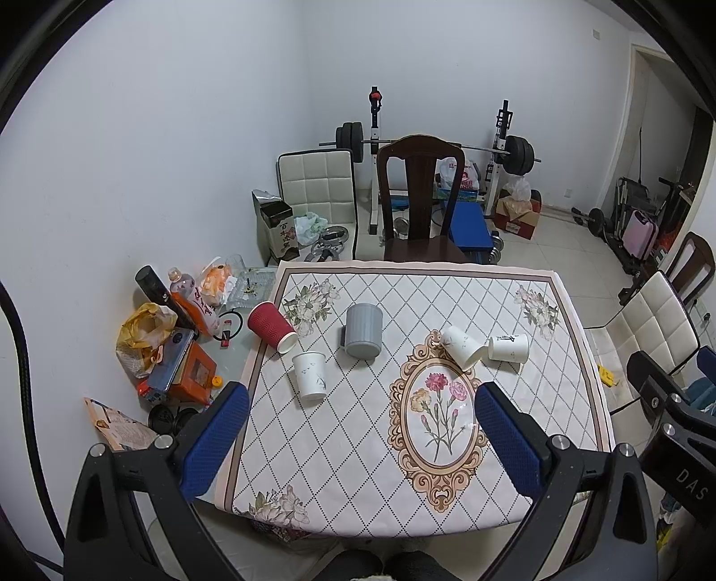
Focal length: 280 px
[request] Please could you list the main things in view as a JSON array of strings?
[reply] ["red cup", "grey cup", "white paper cups", "floral tablecloth", "table", "dark wooden chairs", "white padded chairs", "barbell on a rack", "pink suitcase", "cluttered bottles and bags", "black gripper arms"]
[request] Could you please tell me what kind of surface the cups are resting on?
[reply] A table with a patterned floral tablecloth
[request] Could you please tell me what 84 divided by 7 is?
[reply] 84 divided by 7 is 12.
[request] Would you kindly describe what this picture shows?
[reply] Several cups stand or lie on a cloth-covered table in a white-walled room, with gripper arms in the foreground and chairs and exercise equipment behind.
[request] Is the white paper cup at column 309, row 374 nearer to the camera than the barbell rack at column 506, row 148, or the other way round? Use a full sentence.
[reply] For the barbell rack at column 506, row 148 versus the white paper cup at column 309, row 374, closer to the camera is the white paper cup.
